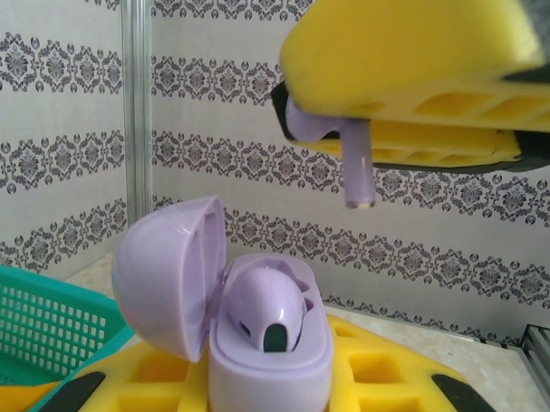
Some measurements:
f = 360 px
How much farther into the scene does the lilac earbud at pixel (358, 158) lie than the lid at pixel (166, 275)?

Estimated 2.1cm.

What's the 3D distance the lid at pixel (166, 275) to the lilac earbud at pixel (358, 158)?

roughly 4.4cm

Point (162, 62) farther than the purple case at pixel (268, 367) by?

The gap is 59.1cm.

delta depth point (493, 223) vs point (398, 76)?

50.4cm farther.

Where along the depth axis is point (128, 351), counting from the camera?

Close to 6.8cm.

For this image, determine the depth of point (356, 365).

About 6.7cm from the camera.

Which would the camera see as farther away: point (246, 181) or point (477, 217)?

Point (246, 181), by depth.

